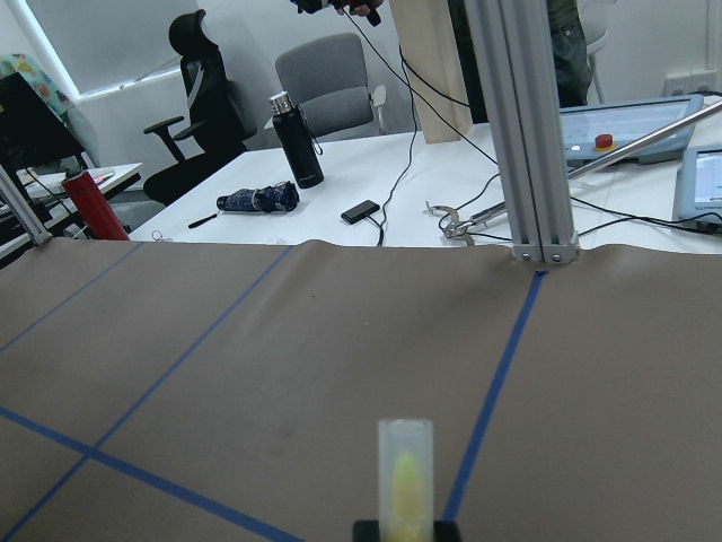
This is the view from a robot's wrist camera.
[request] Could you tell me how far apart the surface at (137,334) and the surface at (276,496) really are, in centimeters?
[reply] About 40.8 cm
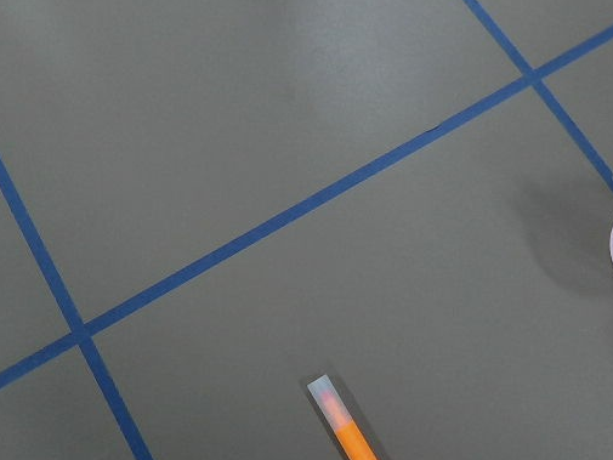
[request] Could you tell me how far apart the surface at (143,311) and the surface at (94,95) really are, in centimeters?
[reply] About 17.8 cm
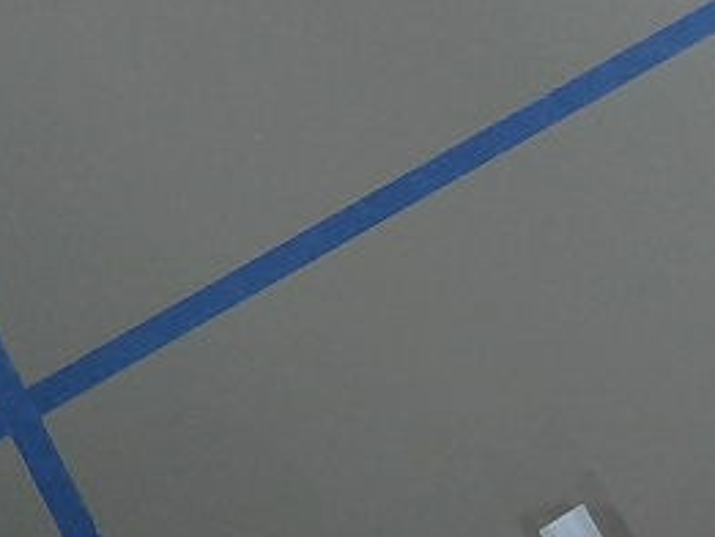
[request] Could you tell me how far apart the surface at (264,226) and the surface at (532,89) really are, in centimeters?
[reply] About 9.8 cm
